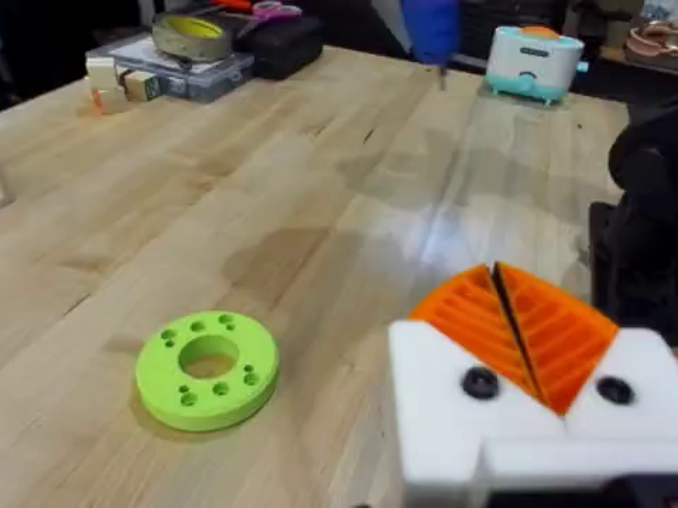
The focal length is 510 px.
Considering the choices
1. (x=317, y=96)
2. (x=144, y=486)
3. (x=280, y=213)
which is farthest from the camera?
(x=317, y=96)

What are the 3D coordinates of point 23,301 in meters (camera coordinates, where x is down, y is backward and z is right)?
(0.035, -0.395, -0.233)

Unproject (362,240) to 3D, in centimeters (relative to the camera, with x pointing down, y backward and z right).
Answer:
(-1.2, -48.0, 2.2)

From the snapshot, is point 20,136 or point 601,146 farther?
point 601,146

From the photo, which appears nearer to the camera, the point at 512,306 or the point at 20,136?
the point at 512,306

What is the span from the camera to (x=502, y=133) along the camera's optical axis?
700 mm

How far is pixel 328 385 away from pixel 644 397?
253mm

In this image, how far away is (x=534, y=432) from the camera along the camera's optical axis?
10.2 centimetres

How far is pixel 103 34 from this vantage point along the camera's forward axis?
2283 mm

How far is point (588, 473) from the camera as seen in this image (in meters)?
0.085

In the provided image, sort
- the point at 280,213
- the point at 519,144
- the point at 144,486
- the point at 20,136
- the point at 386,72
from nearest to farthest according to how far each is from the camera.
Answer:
the point at 144,486 < the point at 280,213 < the point at 20,136 < the point at 519,144 < the point at 386,72

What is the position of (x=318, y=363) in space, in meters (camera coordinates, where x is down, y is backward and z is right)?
(0.077, -0.360, -0.014)

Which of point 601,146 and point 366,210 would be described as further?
point 601,146

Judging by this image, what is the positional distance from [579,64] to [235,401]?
0.821m

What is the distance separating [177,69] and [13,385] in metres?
0.495

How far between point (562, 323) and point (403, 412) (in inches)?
2.31

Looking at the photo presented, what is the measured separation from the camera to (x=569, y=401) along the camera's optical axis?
11.7 centimetres

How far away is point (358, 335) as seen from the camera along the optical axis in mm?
385

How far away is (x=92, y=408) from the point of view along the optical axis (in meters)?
0.324

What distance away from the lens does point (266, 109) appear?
710 millimetres

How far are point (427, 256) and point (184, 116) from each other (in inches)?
15.27

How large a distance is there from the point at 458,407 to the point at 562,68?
0.788 meters

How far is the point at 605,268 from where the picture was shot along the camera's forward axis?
1.482ft
